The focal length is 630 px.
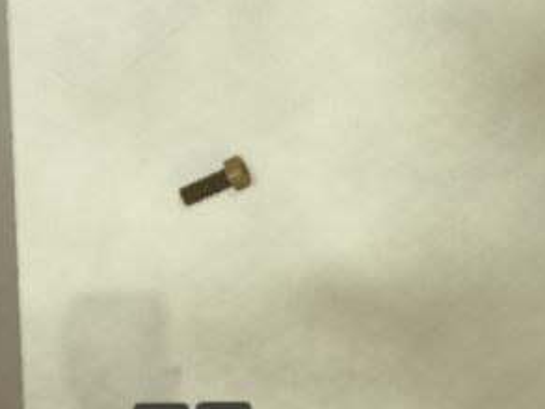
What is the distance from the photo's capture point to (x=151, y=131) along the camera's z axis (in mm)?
222

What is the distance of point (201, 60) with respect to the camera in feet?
0.688

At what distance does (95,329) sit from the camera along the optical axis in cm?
26.9

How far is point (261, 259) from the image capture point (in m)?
0.254

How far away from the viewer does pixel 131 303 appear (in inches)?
10.33

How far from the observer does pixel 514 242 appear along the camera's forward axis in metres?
0.255

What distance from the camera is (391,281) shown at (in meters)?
0.263

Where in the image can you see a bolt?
[218, 183]
